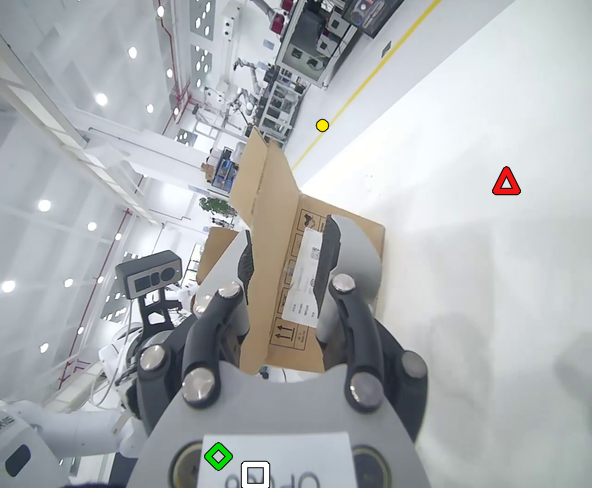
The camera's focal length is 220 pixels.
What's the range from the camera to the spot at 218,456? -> 45 mm
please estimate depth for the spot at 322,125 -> 2959 mm
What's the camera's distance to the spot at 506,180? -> 208 mm
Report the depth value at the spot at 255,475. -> 43 mm
